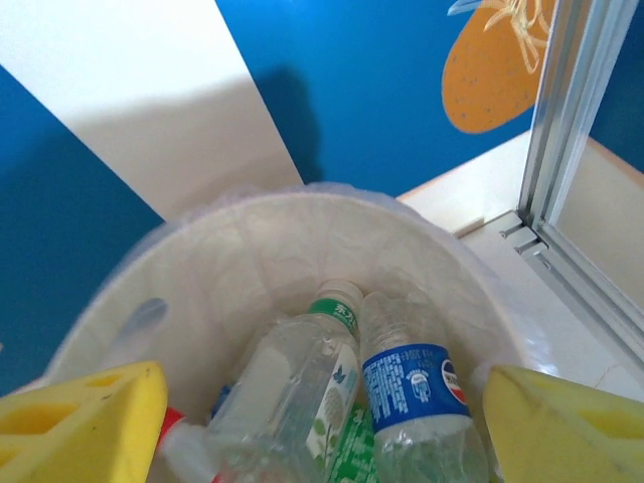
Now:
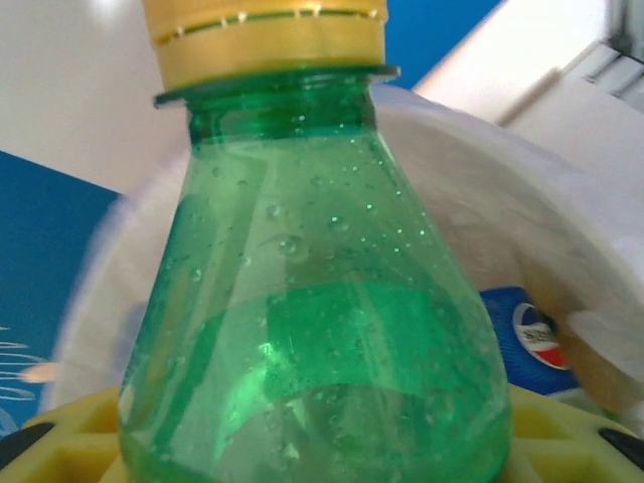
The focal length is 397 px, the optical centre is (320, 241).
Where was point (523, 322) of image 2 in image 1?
[445, 369]
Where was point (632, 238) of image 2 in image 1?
[517, 315]
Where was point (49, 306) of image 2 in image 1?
[31, 280]
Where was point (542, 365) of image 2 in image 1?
[453, 398]
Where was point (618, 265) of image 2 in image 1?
[509, 327]
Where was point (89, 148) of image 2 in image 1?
[151, 165]
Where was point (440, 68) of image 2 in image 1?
[409, 193]
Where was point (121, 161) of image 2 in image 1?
[168, 182]
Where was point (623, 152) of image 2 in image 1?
[515, 290]
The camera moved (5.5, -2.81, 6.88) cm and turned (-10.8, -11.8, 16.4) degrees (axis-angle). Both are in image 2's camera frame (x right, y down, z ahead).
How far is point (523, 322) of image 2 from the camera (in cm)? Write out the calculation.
Same point in image 1: (445, 369)
Lens distortion: small
Corrected for the turn = (445, 369) rotated by (10.8, 11.8, -16.4) degrees = (559, 245)
Shift in y = 245 - 322 = -77 px
Pixels from centre = 245 - 241 = 4 px
Depth = (focal length * move down - pixels from centre * move ahead) / shift = (397 * (-2.81) - 4 * 6.88) / (-77) = (-1115.57 - 27.52) / (-77) = -1143.09 / (-77) = 14.8 cm
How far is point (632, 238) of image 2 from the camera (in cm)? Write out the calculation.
Same point in image 1: (517, 315)
Lens distortion: small
Corrected for the turn = (517, 315) rotated by (10.8, 11.8, -16.4) degrees = (634, 166)
Shift in y = 166 - 238 = -72 px
Pixels from centre = 166 - 241 = -75 px
Depth = (focal length * move down - pixels from centre * move ahead) / shift = (397 * (-2.81) - (-75) * 6.88) / (-72) = (-1115.57 - (-516)) / (-72) = -599.57 / (-72) = 8.3 cm
